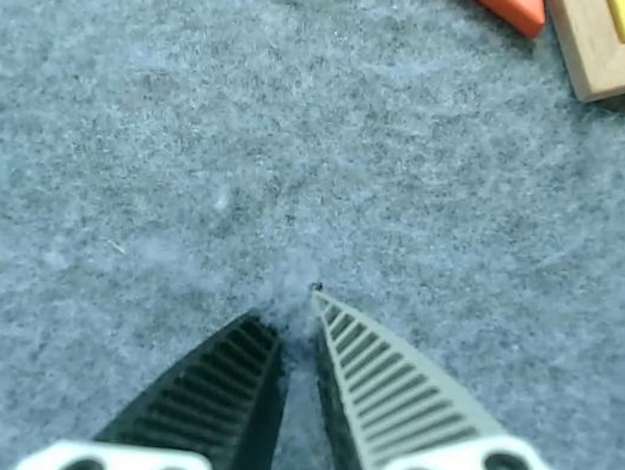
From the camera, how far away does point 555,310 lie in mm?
125

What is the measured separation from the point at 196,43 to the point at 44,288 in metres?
0.074

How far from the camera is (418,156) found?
13.1 cm

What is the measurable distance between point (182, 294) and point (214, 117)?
0.046 metres

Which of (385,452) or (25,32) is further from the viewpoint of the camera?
(25,32)

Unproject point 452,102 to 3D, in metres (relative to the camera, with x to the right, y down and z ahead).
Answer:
(0.035, -0.033, 0.131)

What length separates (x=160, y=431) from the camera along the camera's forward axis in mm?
86

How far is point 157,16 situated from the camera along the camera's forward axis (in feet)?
0.467

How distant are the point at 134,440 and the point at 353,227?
69 millimetres

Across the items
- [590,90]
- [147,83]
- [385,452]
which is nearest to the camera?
[385,452]

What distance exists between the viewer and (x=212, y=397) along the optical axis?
9.6cm

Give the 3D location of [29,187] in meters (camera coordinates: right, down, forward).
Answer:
(-0.074, -0.013, 0.144)

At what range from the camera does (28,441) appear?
139 mm

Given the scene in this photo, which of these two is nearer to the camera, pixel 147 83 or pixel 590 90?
pixel 590 90

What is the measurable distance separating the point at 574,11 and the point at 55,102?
0.131 m

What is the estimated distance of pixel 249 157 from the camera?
0.137 meters

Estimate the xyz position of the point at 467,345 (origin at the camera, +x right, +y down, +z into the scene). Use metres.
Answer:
(0.037, 0.026, 0.127)

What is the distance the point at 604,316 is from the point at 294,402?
0.245 feet

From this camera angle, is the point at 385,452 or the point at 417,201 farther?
the point at 417,201

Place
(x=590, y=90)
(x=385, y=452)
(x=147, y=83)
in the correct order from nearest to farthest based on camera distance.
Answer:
1. (x=385, y=452)
2. (x=590, y=90)
3. (x=147, y=83)

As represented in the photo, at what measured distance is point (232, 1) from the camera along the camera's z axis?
140mm

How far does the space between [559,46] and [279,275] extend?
0.089m

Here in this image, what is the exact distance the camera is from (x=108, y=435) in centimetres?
8.3
